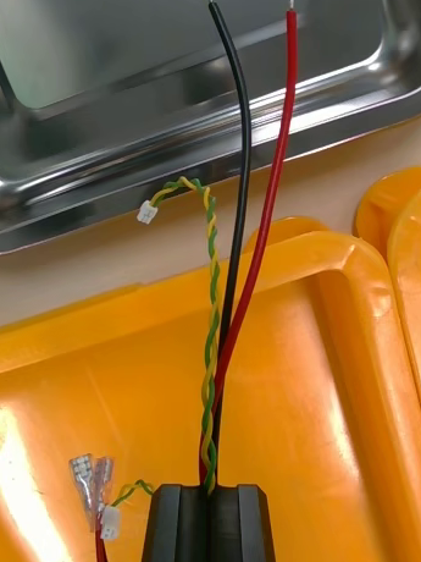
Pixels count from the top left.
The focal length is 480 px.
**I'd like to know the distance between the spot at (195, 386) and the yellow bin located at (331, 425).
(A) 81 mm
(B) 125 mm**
A

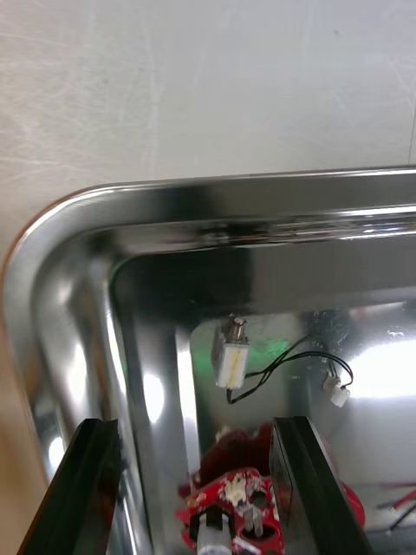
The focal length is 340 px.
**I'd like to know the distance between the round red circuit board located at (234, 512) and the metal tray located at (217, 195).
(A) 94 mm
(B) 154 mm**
B

